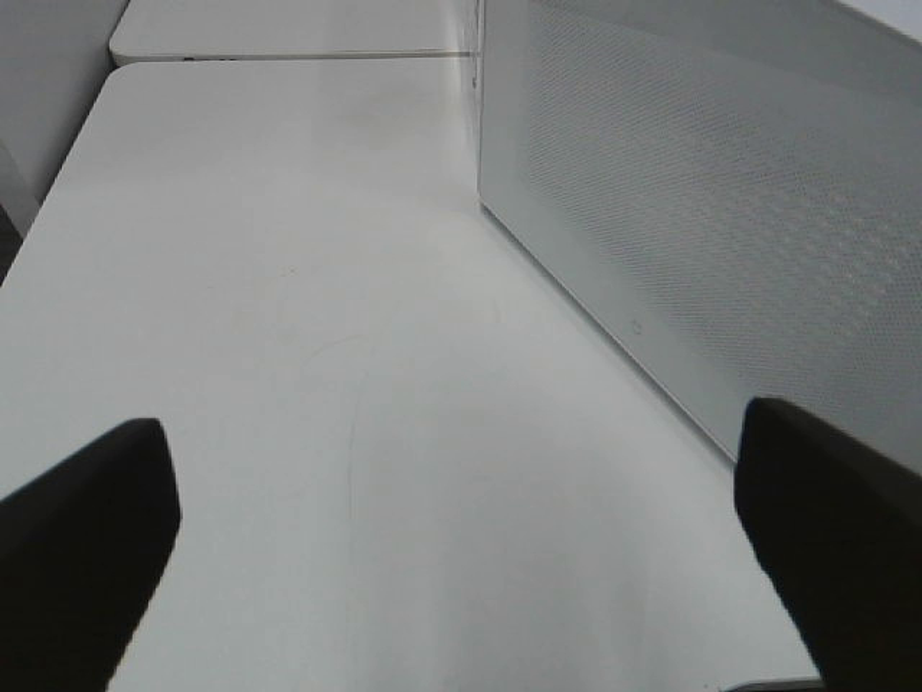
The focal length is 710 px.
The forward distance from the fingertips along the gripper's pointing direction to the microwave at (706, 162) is 9.0 inches.
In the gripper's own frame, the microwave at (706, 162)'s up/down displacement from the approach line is 0.8 inches up.
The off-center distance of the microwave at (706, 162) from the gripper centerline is 4.6 inches right.
